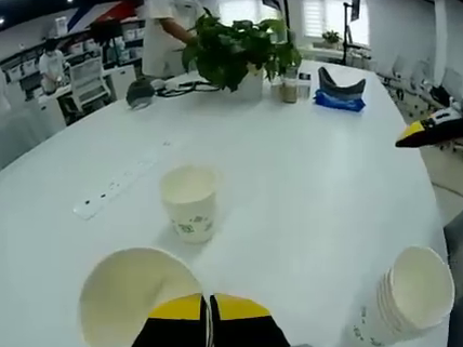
Operator: Does the potted plant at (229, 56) fail to be nearer the camera than the white paper cup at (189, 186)?
Robot: Yes
Operator: If rows were numbered upward starting from the bottom edge, which of the white paper cup or the potted plant would be in a lower-numbered row?
Robot: The white paper cup
